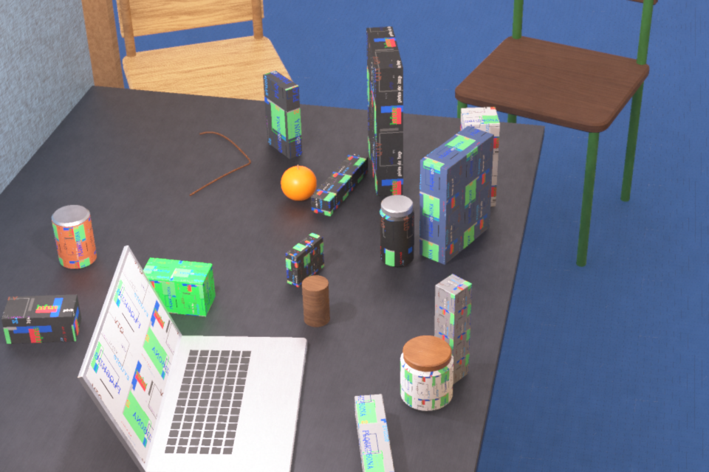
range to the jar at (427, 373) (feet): 6.8
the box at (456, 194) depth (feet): 7.9
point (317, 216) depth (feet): 8.6
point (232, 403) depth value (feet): 7.0
